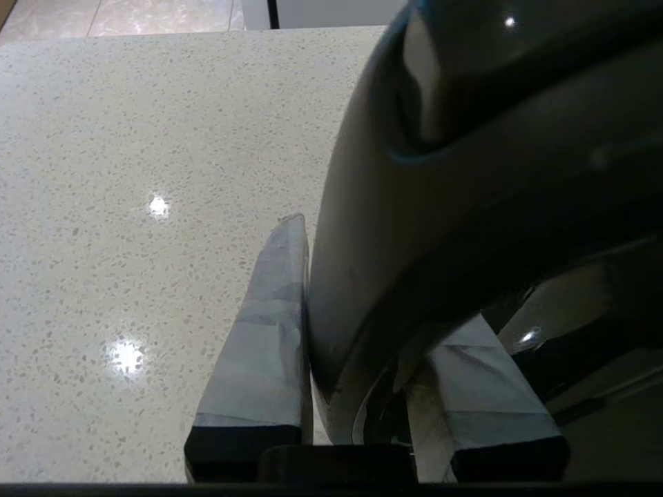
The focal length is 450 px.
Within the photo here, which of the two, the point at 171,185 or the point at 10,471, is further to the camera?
the point at 171,185

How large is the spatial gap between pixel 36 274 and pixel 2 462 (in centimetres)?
12.9

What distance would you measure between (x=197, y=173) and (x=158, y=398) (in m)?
0.181

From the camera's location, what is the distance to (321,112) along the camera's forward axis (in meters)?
0.400

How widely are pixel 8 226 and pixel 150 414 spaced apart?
203 mm

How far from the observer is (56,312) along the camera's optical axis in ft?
0.998

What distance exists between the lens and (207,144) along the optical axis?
0.382 metres

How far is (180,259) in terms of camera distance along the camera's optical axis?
0.324 m

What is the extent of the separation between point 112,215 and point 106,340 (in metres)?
0.104

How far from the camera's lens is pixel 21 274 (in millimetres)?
319

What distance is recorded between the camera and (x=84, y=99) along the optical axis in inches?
16.34

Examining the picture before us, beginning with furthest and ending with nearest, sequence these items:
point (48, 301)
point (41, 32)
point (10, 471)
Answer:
point (41, 32) > point (48, 301) > point (10, 471)

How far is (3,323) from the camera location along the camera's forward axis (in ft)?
0.982

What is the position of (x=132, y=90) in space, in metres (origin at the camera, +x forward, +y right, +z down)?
(0.419, -0.191, -0.151)

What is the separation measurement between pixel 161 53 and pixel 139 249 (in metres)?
0.236

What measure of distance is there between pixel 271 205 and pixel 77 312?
16.0cm

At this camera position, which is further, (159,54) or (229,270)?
(159,54)

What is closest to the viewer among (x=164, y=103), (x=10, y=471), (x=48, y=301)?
(x=10, y=471)

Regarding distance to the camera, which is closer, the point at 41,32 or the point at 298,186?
the point at 298,186

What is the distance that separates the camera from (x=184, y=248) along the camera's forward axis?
1.078 feet

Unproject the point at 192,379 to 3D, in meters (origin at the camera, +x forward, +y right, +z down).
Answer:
(0.279, -0.088, 0.084)

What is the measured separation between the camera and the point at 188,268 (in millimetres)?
320

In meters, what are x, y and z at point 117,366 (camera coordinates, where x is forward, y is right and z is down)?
(0.284, -0.140, 0.077)
